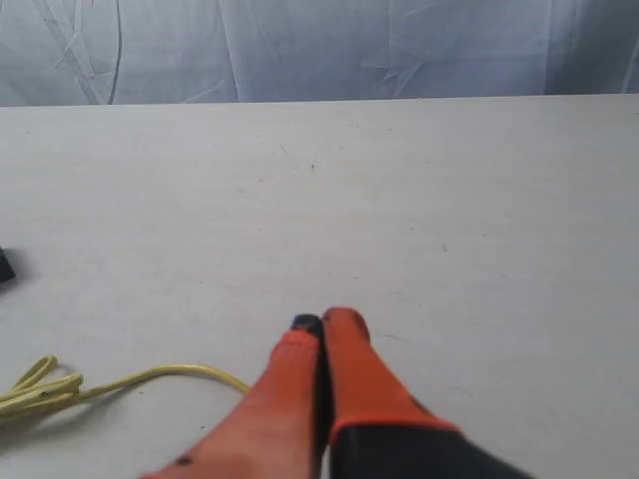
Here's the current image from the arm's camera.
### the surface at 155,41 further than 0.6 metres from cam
yes

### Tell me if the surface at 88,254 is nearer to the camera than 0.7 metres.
yes

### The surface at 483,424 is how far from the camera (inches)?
11.1 inches or so.

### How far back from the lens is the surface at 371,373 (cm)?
It's about 8.6 centimetres away.

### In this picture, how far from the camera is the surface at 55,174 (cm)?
About 57.0 centimetres from the camera.

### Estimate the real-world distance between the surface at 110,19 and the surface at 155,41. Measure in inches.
Straight line: 3.1 inches.

